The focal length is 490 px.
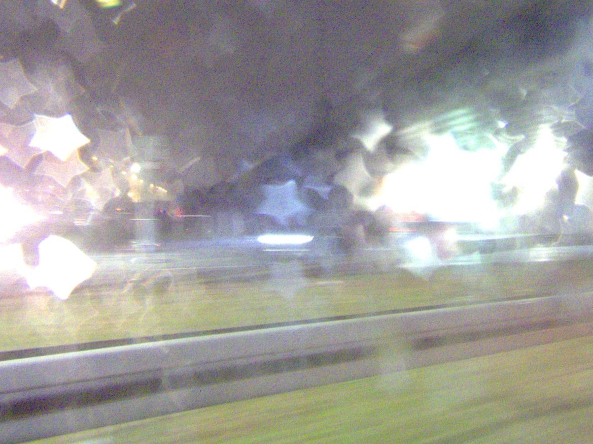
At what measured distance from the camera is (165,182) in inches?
2108

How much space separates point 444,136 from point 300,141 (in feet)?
48.2

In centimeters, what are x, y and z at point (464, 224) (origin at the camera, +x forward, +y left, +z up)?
(2940, -1035, -15)

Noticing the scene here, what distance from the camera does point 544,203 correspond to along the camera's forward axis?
31.8 meters

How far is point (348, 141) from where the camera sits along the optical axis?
30.1 m

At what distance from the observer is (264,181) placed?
68.4m

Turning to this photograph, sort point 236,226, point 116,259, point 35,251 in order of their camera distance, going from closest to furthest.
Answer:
1. point 116,259
2. point 35,251
3. point 236,226

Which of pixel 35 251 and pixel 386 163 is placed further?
pixel 386 163

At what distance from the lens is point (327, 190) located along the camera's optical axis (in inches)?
2832

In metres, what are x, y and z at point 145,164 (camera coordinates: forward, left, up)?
(15.50, 4.71, 1.74)

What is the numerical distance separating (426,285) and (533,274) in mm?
2460

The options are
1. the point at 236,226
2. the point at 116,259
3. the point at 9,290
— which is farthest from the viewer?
the point at 236,226

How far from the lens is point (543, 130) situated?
22690 mm

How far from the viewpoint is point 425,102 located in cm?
2014

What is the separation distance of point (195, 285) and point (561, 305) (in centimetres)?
535

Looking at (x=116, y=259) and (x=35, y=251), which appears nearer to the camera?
(x=116, y=259)

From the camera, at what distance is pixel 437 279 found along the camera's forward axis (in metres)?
8.76

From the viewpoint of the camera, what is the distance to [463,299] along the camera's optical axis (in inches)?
289

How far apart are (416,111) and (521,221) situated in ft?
48.0

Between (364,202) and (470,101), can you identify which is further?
(364,202)

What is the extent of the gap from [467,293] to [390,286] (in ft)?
4.04

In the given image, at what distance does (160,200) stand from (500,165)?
33581 mm

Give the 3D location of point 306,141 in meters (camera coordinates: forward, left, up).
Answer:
(37.79, -0.86, 6.07)
